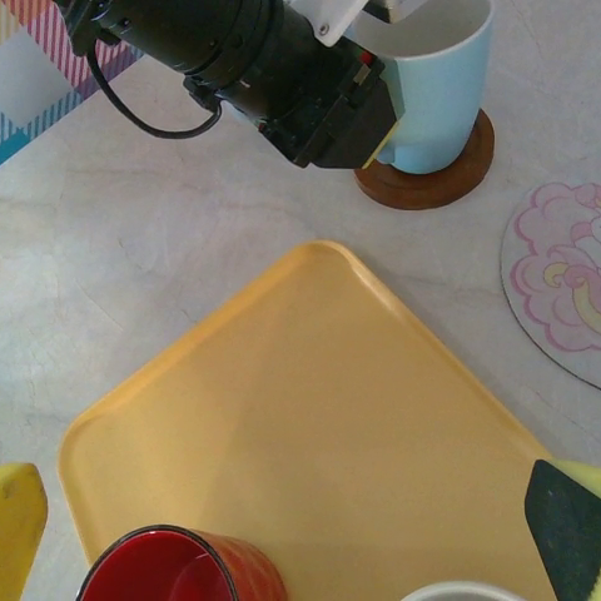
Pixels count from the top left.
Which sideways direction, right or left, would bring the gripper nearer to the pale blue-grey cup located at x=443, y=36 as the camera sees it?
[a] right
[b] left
a
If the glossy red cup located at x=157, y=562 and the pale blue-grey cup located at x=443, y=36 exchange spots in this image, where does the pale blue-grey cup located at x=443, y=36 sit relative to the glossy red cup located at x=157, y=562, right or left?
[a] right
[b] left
b
